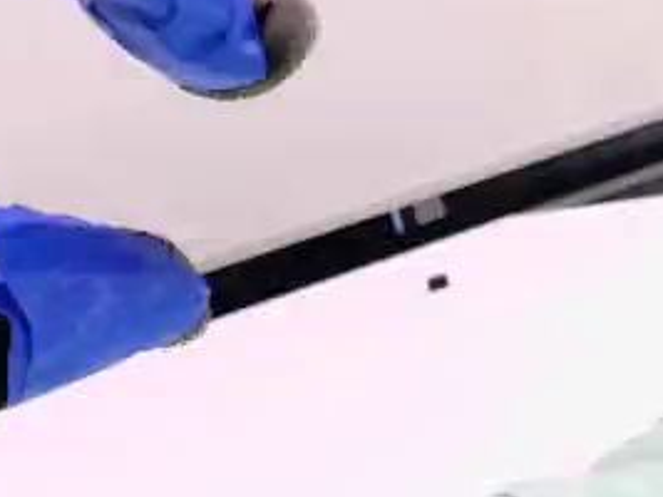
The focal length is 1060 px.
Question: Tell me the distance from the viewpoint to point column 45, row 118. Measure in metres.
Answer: Estimated at 0.817m.

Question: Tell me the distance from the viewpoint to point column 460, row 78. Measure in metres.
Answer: Estimated at 0.957m.

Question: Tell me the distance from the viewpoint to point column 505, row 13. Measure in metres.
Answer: Estimated at 0.971m.

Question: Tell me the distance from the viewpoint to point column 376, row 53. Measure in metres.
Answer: Estimated at 0.924m.

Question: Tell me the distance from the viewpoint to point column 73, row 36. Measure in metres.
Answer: Estimated at 0.825m.

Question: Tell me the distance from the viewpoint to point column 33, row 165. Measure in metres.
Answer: Estimated at 0.814m.

